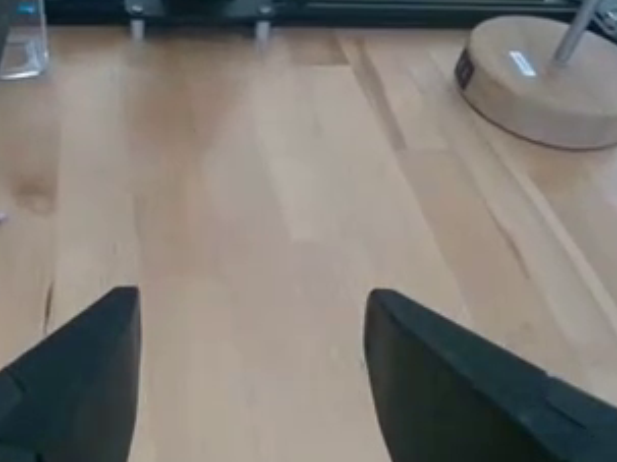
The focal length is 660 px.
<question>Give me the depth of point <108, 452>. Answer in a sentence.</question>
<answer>The camera is 3.1 inches from point <108, 452>.</answer>
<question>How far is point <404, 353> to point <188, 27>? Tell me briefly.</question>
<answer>Estimated: 20.6 inches.</answer>
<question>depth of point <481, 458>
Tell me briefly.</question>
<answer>Approximately 3.0 inches.</answer>
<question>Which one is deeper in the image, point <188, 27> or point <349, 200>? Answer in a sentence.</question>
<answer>It's point <188, 27>.</answer>
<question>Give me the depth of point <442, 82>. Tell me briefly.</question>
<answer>Estimated at 22.6 inches.</answer>
